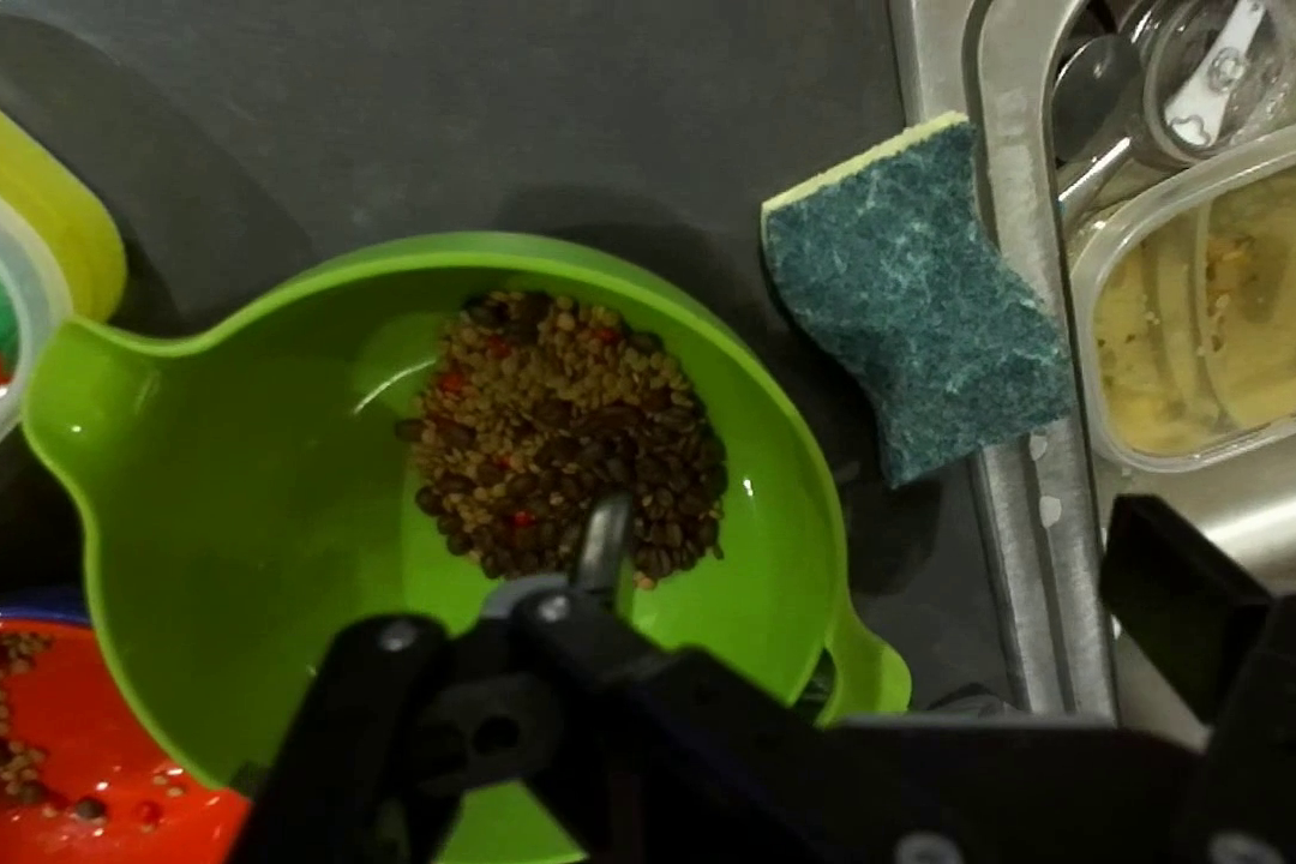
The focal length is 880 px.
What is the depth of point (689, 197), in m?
0.274
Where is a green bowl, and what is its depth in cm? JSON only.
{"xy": [215, 442], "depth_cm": 23.6}
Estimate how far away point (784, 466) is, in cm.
25.6
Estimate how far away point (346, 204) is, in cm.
26.3
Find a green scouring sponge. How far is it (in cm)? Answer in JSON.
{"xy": [898, 286], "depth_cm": 27.3}
